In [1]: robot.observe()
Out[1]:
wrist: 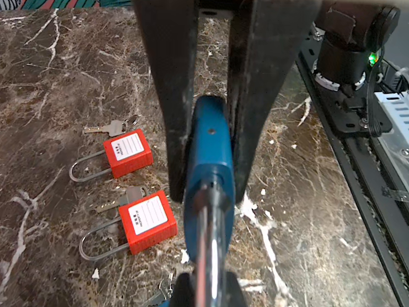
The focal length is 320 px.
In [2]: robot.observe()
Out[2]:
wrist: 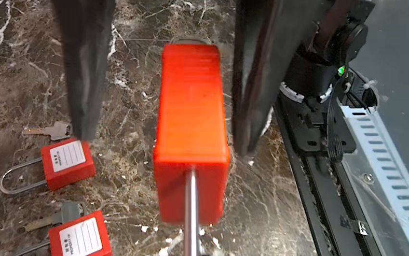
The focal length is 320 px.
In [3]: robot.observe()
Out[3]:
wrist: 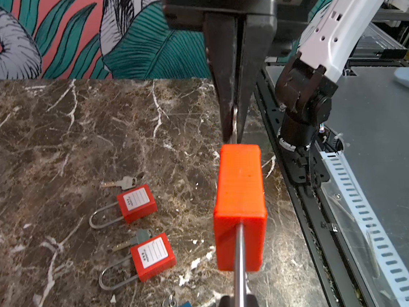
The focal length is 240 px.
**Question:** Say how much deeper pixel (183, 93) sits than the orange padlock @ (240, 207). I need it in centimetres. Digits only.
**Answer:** 49.4

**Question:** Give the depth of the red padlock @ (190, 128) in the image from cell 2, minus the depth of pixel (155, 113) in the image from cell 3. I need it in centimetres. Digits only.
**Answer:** -44.1

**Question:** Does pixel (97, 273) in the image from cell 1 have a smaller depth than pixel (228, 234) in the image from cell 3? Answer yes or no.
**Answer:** no

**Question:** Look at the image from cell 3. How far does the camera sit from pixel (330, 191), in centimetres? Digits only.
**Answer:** 38.3

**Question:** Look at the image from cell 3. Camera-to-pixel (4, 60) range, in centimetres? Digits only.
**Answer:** 65.9

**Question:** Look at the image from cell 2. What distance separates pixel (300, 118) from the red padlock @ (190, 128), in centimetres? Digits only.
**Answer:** 33.7

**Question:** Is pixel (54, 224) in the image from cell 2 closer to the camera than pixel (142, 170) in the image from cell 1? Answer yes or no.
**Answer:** yes

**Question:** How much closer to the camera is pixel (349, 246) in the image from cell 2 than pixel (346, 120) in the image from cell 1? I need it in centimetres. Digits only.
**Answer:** 7.8

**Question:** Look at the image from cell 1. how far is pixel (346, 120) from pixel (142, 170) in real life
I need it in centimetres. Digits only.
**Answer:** 25.5

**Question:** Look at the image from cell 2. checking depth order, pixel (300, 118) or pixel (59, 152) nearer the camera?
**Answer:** pixel (59, 152)

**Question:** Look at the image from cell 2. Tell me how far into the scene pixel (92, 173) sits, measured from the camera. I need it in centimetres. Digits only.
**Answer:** 33.4

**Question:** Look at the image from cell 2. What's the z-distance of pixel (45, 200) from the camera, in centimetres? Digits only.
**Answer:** 31.7

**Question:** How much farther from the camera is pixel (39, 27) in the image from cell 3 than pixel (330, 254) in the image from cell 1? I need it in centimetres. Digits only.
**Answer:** 30.1

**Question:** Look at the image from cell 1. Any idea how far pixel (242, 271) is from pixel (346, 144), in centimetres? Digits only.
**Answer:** 19.5

